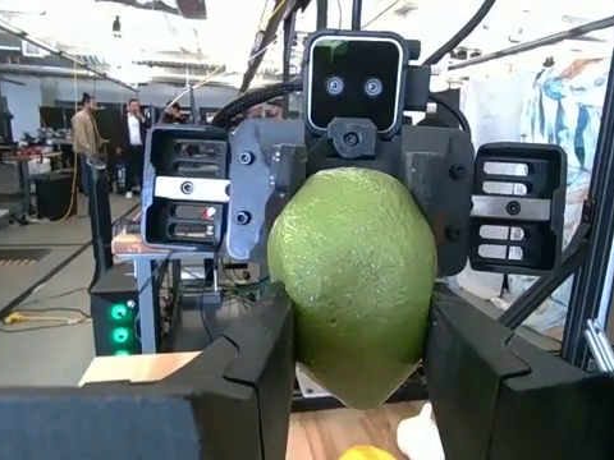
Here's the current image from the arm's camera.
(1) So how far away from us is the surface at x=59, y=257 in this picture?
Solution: 153.5 in
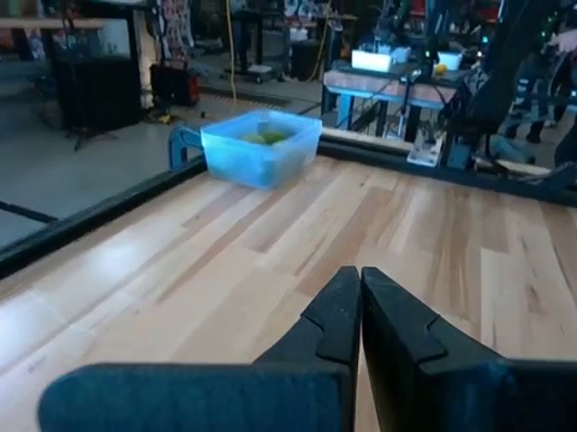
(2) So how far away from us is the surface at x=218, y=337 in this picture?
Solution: 12.3 in
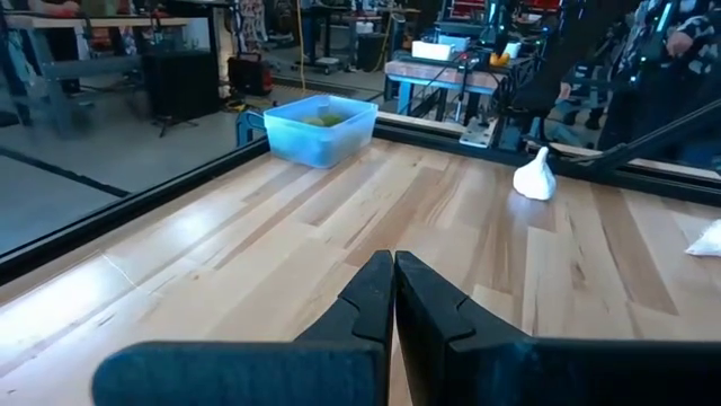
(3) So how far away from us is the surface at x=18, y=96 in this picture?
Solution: 120.1 in
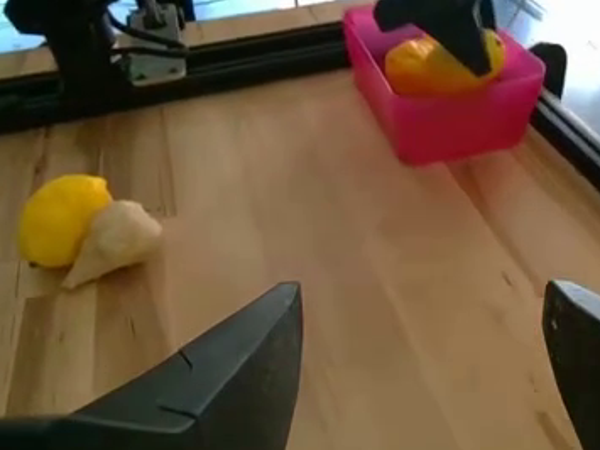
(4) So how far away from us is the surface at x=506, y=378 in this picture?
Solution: 11.5 in
